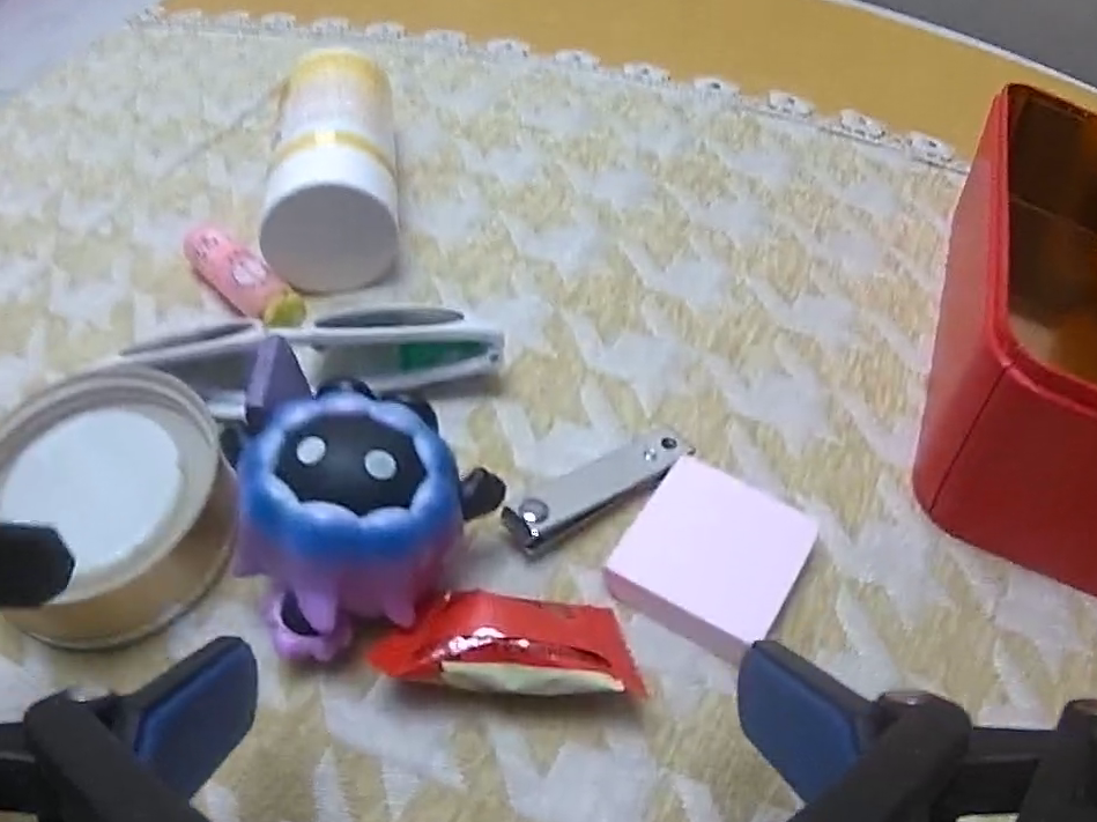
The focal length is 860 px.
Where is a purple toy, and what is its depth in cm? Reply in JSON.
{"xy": [356, 502], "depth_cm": 17.3}
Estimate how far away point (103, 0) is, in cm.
50.3
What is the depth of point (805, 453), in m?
0.24
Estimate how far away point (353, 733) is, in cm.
18.5
